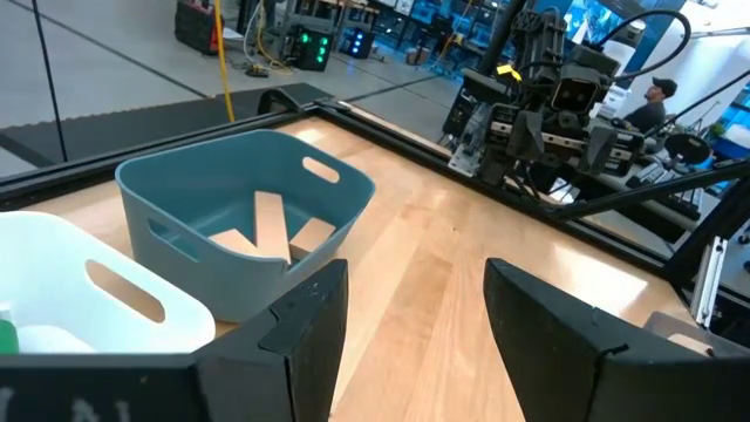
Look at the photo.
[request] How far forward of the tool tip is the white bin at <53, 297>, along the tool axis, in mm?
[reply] 98mm along the approach axis.
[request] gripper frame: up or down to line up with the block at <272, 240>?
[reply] It's down in the gripper's frame.
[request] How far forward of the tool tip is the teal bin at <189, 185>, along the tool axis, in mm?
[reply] 232mm along the approach axis.
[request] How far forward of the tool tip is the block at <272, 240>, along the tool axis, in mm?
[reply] 231mm along the approach axis.
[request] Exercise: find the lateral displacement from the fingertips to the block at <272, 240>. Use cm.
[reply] It's 11.1cm left.
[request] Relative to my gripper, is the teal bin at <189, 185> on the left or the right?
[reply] Left, I think.
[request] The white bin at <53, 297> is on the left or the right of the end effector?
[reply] Left for the white bin at <53, 297>.
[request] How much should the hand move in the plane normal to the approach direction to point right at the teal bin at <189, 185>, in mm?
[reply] Go 181mm left and 36mm down.
